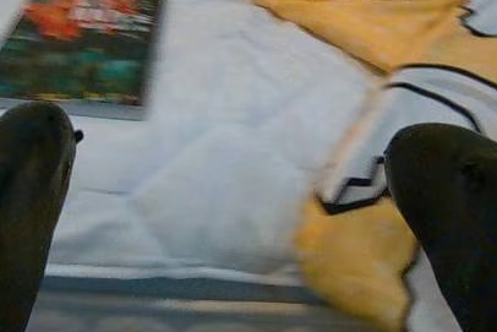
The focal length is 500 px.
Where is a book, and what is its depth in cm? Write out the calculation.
Location: (77, 49)
Endpoints: (2, 39), (155, 53)
Size in the image = √((155 − 2)² + (53 − 39)²) = 154 px
True size ≈ 14.3 cm
Distance from the camera = focal length × true size / size in the image = 500 × 14.3 / 154 = 46.4 cm
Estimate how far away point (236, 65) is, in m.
0.452
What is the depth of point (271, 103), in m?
0.414
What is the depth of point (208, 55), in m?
0.462
